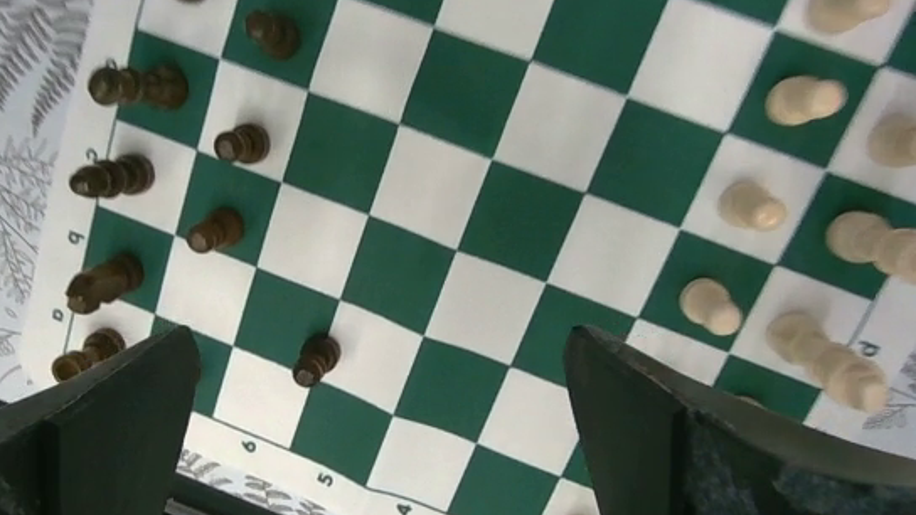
Q: Is the gripper's alignment error with respect to the board seen at (514, 115) more than 3.6 cm? Format: JSON
A: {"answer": true}
Q: In the direction the gripper is pointing, would moving 8 cm take the fingertips beyond the board seen at (514, 115)? Format: JSON
A: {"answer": false}
